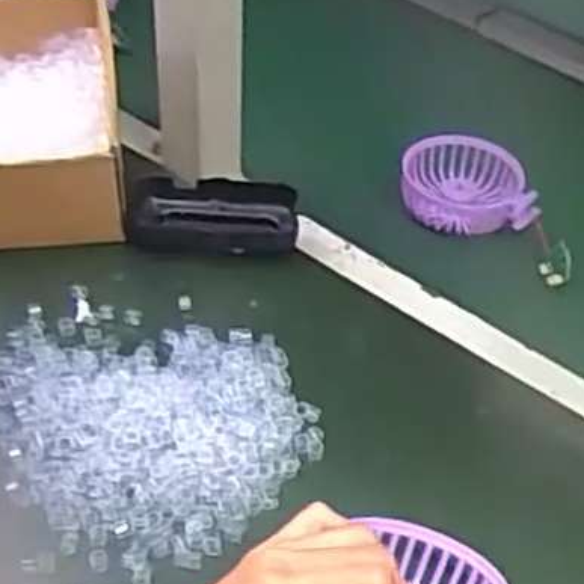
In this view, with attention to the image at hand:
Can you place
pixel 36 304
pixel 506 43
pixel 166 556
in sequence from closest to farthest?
pixel 166 556, pixel 36 304, pixel 506 43

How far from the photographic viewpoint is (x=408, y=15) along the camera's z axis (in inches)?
39.77

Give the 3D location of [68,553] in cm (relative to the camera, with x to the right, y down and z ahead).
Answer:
(-11.3, 13.2, 49.8)

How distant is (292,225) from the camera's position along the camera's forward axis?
66.7 cm

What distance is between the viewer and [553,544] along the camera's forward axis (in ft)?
1.629

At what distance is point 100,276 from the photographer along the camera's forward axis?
64.7 centimetres

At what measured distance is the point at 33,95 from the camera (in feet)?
2.188

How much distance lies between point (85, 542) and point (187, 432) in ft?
0.258

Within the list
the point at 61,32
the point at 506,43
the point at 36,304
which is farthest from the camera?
the point at 506,43

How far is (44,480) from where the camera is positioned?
0.528m

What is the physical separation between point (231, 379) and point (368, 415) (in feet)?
0.267

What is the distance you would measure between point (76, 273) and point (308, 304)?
150 millimetres

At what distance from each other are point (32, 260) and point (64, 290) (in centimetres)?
4.1

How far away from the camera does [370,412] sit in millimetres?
569

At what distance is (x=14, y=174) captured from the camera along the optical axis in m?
0.620

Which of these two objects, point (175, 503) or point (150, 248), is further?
point (150, 248)

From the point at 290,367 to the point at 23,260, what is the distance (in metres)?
0.198

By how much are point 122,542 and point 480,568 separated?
7.15 inches

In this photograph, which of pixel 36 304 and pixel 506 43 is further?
pixel 506 43

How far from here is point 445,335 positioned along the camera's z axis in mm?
617

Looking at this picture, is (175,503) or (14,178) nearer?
(175,503)

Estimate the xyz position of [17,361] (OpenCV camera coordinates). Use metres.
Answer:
(-0.158, 0.042, 0.586)

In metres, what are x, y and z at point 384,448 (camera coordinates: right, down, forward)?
(0.052, 0.089, 0.551)
